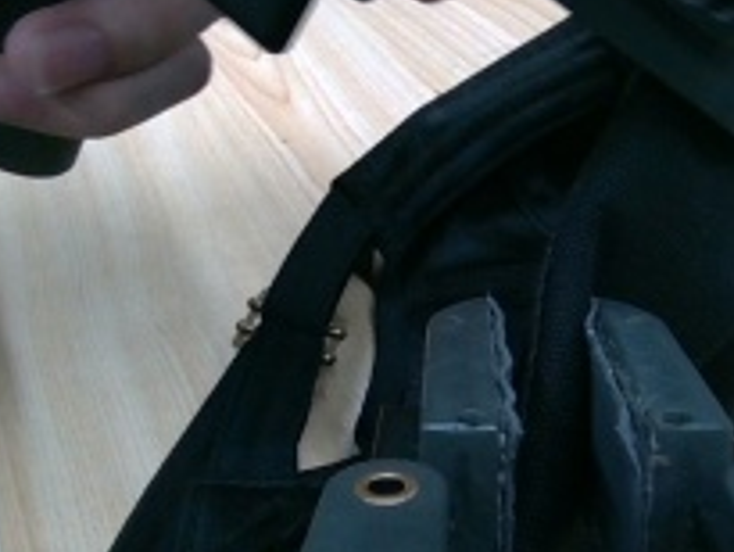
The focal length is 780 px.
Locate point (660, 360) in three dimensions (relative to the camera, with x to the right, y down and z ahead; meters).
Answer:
(0.032, 0.009, 0.081)

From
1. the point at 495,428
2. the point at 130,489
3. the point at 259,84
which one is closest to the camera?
the point at 495,428

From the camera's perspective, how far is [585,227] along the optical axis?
3.86 inches

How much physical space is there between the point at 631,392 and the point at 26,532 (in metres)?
0.166

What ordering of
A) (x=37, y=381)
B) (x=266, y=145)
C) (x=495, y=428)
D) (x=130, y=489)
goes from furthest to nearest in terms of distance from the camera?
(x=266, y=145)
(x=37, y=381)
(x=130, y=489)
(x=495, y=428)

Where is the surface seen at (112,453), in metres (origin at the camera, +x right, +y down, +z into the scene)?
(-0.064, 0.046, 0.206)

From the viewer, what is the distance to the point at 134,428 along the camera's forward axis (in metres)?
0.211

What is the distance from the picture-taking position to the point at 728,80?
0.081 m

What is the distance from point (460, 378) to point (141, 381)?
0.522 ft

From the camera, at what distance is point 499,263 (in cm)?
10.3

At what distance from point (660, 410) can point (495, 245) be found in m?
0.039

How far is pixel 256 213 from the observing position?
0.272 m

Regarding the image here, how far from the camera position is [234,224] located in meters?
0.269

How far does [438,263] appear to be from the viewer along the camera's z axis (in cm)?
10.4

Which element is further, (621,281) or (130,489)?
(130,489)

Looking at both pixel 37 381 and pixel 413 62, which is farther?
pixel 413 62

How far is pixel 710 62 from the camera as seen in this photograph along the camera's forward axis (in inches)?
3.19

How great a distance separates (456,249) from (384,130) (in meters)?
0.203

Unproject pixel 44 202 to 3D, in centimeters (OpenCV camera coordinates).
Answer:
(-11.0, -2.5, 28.8)

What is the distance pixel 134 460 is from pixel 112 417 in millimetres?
17

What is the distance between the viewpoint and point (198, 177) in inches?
11.43

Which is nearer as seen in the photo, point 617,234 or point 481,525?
point 481,525

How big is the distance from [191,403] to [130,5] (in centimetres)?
10.6
